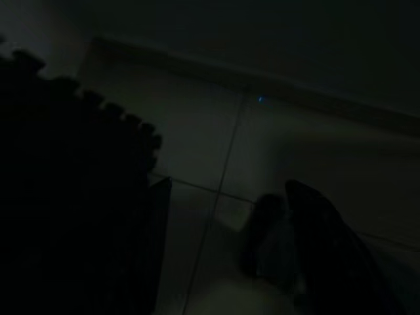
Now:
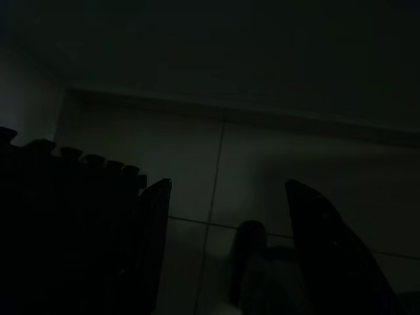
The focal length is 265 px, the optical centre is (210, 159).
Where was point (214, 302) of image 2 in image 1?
[215, 270]
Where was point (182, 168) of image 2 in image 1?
[197, 133]
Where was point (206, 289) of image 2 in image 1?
[208, 255]
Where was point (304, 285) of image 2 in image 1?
on the gripper
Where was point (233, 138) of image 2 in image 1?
[253, 110]
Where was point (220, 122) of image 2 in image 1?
[242, 91]
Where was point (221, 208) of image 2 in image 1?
[232, 178]
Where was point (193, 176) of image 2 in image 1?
[207, 142]
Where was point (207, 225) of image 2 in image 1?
[217, 193]
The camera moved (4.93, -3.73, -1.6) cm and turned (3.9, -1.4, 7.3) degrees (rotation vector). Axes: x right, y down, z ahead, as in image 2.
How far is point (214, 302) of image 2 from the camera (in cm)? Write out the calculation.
Same point in image 1: (215, 270)
Lens distortion: small
With the camera's turn undone = (215, 270) rotated by (-3.9, 1.4, -7.3) degrees = (237, 290)
Shift in x = 237 − 214 = 23 px
Pixels from centre = 237 − 210 = 27 px
Depth = (focal length × move right − pixels from centre × move ahead) ÷ shift = (265 × 4.93 − 27 × (-1.6)) ÷ 23 = (1306.45 − (-43.2)) ÷ 23 = 1349.65 ÷ 23 = 58.7 cm
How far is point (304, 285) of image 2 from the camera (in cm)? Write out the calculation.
Same point in image 1: it moves with the camera, so can't triangulate
Estimated depth ≈ 8.7 cm
